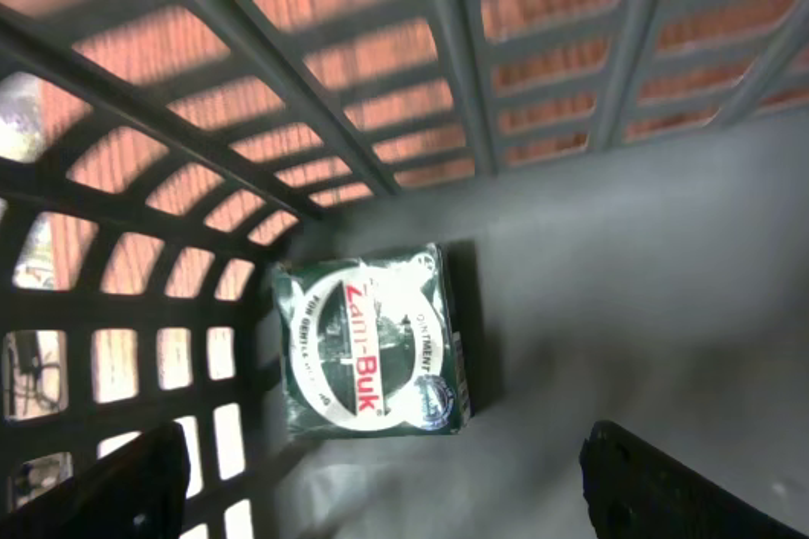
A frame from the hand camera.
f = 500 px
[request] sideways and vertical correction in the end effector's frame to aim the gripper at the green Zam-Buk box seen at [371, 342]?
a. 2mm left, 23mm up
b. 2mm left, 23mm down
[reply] b
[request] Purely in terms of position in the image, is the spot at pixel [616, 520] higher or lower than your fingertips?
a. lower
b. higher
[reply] a
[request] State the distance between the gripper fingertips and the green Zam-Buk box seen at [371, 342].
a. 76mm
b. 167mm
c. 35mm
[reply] a
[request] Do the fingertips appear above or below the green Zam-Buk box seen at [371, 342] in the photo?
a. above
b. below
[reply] b
